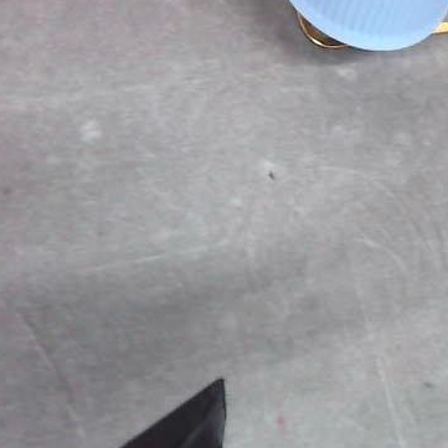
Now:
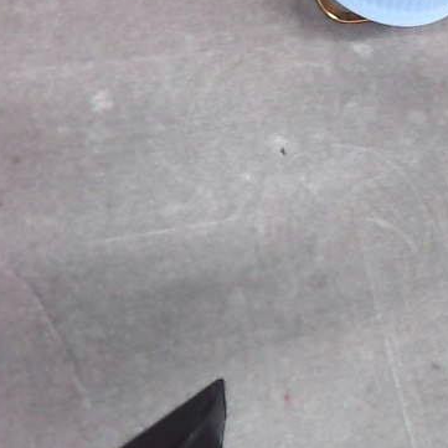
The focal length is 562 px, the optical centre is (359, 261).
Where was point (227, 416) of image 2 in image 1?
on the gripper
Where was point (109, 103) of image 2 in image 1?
[99, 133]
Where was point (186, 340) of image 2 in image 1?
[178, 366]
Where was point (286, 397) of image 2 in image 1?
[279, 420]
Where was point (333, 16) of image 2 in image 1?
[317, 42]
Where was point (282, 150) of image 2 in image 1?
[270, 174]
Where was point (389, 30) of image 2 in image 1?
[372, 54]
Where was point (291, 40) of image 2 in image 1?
[277, 66]
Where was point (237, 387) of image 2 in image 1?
[230, 412]
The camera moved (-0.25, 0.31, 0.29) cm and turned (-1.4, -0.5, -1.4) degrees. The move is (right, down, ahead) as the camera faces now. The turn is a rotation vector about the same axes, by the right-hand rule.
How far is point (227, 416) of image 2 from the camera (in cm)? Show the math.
Same point in image 1: it moves with the camera, so can't triangulate
Estimated depth ≈ 11.8 cm
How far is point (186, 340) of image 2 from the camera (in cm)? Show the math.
Same point in image 1: (178, 366)
Lens distortion: small
With the camera's turn undone = (178, 366) rotated by (1.4, 0.5, 1.4) degrees = (182, 347)
Parallax in y = 347 − 340 = 7 px, too small to triangulate
Estimated depth ≈ 23.9 cm
